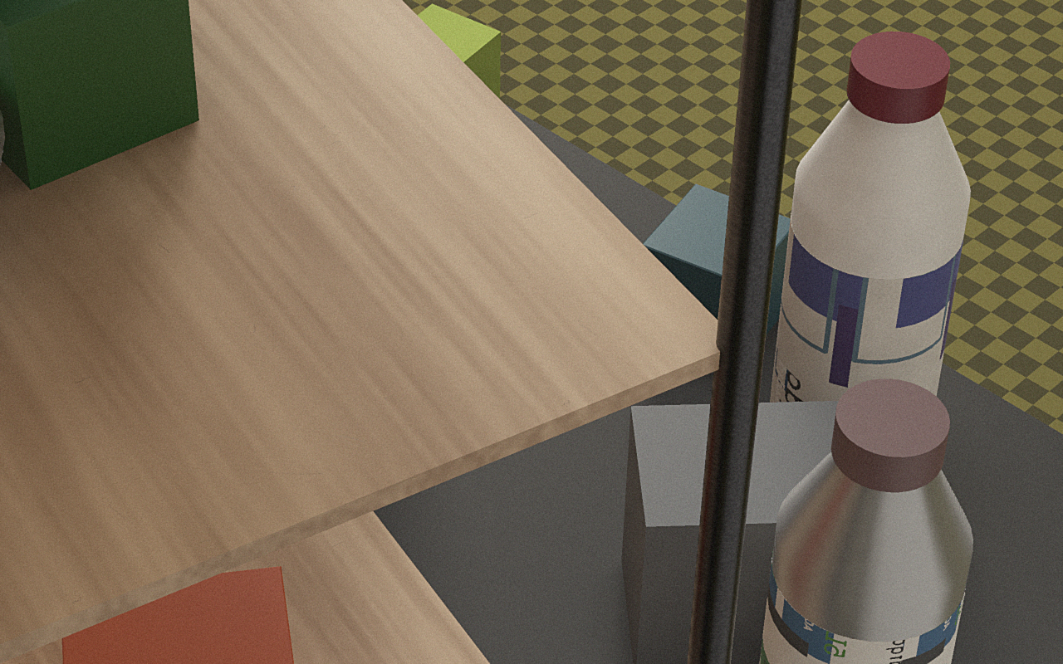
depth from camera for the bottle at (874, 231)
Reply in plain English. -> 76.1 centimetres or so.
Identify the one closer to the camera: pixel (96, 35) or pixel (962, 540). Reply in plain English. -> Pixel (96, 35), I think.
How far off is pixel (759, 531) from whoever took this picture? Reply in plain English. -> Somewhere near 72.9 centimetres.
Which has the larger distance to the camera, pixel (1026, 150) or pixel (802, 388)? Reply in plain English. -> pixel (1026, 150)
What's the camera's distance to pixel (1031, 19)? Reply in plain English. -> The camera is 231.1 centimetres from pixel (1031, 19).
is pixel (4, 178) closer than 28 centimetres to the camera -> Nope
